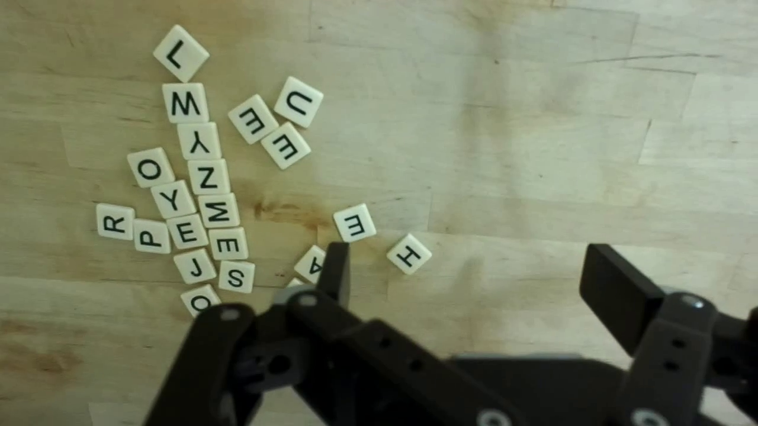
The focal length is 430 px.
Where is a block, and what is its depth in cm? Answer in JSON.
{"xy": [298, 102], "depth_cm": 21.0}
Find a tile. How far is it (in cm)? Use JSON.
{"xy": [151, 169], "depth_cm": 22.3}
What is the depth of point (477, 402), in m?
0.07
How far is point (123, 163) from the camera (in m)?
0.23
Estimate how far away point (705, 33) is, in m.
0.20
